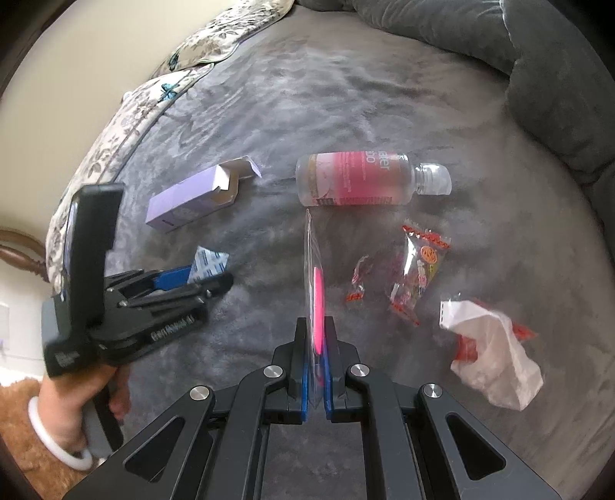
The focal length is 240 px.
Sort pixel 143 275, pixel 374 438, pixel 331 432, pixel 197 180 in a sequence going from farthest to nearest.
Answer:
pixel 197 180 → pixel 143 275 → pixel 331 432 → pixel 374 438

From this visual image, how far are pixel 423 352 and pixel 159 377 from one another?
25.5 centimetres

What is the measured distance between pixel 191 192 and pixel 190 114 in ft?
0.903

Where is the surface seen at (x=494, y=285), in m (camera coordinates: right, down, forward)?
(0.142, 0.018, 0.140)

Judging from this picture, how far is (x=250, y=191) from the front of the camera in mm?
226

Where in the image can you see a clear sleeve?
(310, 269)

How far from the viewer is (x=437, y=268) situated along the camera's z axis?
0.158 meters

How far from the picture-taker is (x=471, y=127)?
18.0 centimetres

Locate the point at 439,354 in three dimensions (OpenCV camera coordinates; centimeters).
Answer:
(9.1, 6.5, 13.9)

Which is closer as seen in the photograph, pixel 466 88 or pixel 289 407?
pixel 289 407

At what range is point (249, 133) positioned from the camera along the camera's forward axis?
0.859 feet

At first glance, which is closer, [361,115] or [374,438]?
[374,438]

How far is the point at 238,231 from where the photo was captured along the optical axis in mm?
216

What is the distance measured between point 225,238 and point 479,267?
225 mm

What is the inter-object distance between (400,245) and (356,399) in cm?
13.1

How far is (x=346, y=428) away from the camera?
142mm

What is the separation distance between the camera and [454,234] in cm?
16.1

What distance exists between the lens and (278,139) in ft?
0.790
